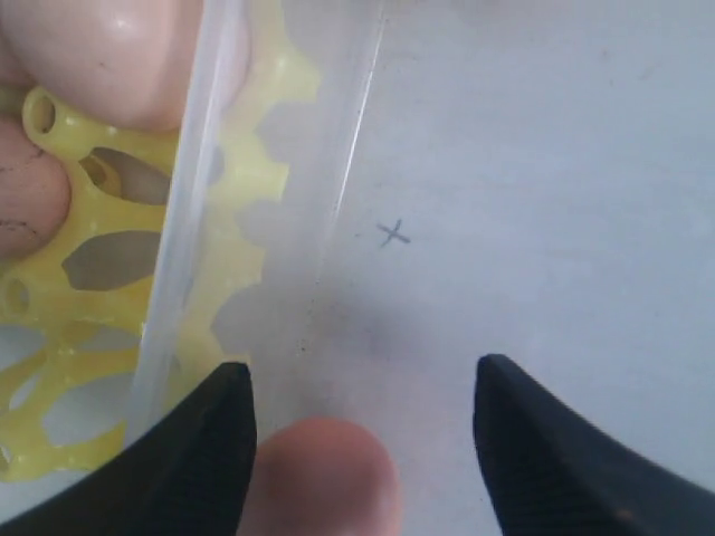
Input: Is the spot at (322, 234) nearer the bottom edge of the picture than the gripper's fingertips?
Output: No
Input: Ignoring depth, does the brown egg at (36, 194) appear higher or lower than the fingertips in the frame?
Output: Higher
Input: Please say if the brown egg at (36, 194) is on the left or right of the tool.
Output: Left
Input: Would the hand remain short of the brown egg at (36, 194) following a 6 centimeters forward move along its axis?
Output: No
